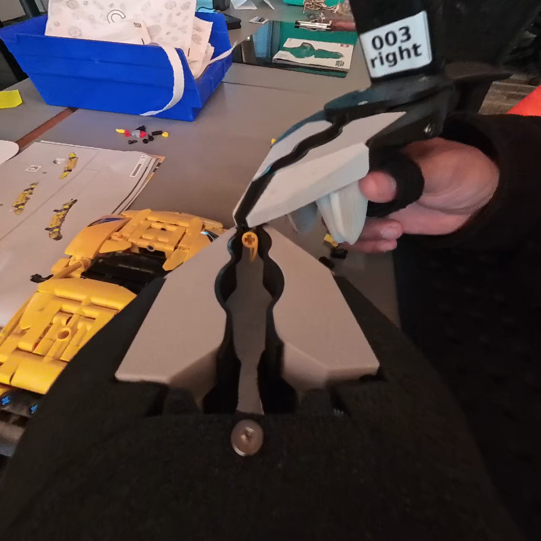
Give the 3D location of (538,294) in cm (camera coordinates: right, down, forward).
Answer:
(22.0, 1.8, 23.9)

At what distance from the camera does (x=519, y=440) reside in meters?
0.177

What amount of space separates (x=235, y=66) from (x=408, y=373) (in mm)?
699

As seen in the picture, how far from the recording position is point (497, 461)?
0.170 m

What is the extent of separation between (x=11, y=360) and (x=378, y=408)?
0.563ft

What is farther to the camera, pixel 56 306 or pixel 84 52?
pixel 84 52

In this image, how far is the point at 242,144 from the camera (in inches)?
15.08

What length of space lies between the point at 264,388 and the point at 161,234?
14.6cm

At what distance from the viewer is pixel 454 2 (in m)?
0.842

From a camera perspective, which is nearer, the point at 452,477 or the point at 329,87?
the point at 452,477

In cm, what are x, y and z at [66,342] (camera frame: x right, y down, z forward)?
(-11.0, 3.8, 13.9)

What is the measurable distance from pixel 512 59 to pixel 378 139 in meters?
3.855

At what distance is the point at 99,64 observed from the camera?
348 millimetres

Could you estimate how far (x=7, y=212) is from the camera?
0.264 metres

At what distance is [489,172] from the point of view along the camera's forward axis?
0.617 ft

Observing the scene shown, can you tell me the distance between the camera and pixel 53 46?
0.333 meters

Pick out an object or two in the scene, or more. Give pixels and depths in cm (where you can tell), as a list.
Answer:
- open instruction booklet (21, 208): 27.0 cm
- yellow Lego car (97, 280)
- blue bin (100, 73): 35.9 cm

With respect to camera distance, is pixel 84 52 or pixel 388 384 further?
pixel 84 52
